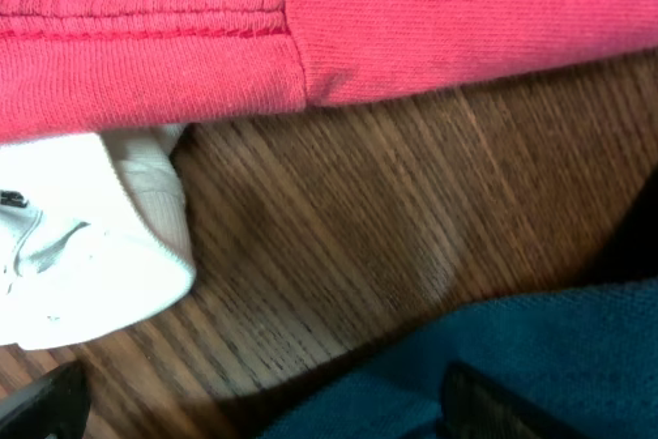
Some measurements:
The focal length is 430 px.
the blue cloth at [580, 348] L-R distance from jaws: 67 millimetres to the right.
